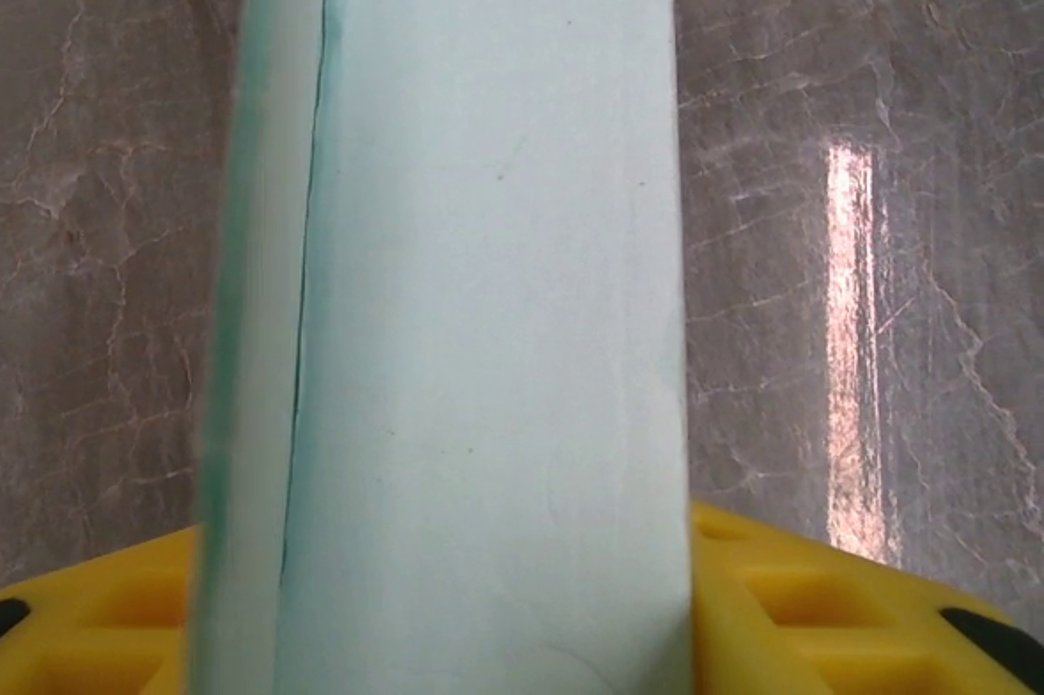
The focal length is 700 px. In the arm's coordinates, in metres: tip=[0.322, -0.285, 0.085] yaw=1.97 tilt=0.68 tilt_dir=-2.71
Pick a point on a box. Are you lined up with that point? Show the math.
Box: at (477, 289)
Where the gripper would land, going straight down: (477, 529)
Offset right in the picture ~ 0.003 m
Offset up in the picture ~ 0.027 m
Picture right, in the arm's axes = (cos(yaw), sin(yaw)) = (cos(1.97), sin(1.97)) = (-0.389, 0.921)
Picture up, in the arm's axes = (-sin(yaw), cos(yaw)) = (-0.921, -0.389)
Move = offset right * picture right + offset up * picture up = 0.003 * (-0.389, 0.921) + 0.027 * (-0.921, -0.389) = (-0.026, -0.008) m
Target = tip + move = (0.322, -0.285) + (-0.026, -0.008) = (0.296, -0.293) m
Length of the move = sqrt((-0.026)**2 + (-0.008)**2) = 0.027 m
Lined up (within 0.02 m)? 0.027 >= 0.02, so no
